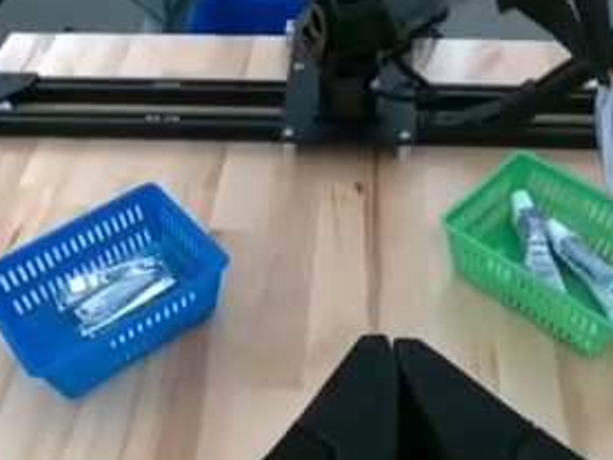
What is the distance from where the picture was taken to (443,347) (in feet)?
1.709

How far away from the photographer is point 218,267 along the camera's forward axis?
51.2cm

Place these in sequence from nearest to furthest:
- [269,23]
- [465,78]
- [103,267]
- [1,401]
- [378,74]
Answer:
[1,401], [103,267], [378,74], [465,78], [269,23]

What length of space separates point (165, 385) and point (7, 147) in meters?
0.330

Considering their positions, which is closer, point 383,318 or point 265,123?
point 383,318

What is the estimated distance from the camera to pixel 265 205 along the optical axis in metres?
0.632

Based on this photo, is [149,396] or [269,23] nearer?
[149,396]

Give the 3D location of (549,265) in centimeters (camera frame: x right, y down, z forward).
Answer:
(18.7, 2.8, 54.7)

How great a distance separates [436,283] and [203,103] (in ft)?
1.017

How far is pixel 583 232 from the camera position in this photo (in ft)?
1.870

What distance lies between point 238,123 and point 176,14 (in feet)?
6.228

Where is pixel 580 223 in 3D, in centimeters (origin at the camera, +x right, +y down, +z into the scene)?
(21.9, -0.5, 56.7)

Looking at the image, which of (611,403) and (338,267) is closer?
(611,403)

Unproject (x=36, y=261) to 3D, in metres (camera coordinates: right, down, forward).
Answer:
(-0.200, 0.023, 0.539)

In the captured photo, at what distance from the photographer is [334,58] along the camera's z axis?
0.628m

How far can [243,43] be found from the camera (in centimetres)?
80.8

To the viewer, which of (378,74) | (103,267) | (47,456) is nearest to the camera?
(47,456)

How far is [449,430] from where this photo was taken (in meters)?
0.073

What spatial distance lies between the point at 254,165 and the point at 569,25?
347 millimetres

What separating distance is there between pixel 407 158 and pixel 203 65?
25.7 centimetres

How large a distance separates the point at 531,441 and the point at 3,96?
747mm

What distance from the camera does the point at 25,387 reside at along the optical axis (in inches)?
20.14

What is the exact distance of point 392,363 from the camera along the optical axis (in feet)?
0.306
